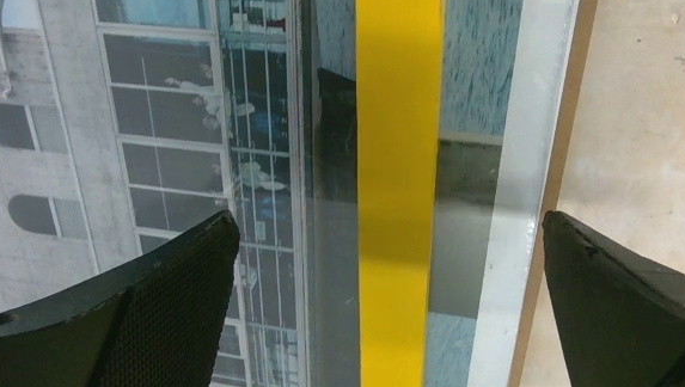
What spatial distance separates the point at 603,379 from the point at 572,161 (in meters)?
0.068

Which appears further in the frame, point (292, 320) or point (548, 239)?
point (292, 320)

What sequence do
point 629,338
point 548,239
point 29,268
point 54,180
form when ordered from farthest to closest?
point 29,268
point 54,180
point 548,239
point 629,338

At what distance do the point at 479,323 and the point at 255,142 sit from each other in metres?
0.099

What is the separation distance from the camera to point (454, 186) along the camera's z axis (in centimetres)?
15.8

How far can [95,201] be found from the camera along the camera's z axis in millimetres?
191

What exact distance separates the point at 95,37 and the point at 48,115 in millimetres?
35

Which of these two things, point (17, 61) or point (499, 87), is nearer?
point (499, 87)

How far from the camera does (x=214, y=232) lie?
0.133 metres

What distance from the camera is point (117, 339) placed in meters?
0.089

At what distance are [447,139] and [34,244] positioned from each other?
16.2 centimetres

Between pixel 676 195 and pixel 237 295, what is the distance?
0.152 m

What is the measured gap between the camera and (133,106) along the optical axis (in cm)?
16.9

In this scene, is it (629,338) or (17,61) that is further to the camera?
(17,61)

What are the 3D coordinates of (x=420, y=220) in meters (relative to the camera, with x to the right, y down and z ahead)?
(0.022, 0.007, 0.141)

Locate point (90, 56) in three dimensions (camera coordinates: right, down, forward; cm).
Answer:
(-7.8, -4.3, 16.4)

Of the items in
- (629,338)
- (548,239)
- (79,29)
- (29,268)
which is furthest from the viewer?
(29,268)

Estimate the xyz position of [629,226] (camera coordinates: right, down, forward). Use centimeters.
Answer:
(9.0, 1.0, 15.4)

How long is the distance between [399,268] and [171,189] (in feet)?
0.274

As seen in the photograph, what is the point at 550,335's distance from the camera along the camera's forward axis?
0.180 metres

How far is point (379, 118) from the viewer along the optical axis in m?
0.130

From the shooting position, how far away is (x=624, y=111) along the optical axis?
5.45 inches

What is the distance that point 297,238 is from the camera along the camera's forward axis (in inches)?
7.04
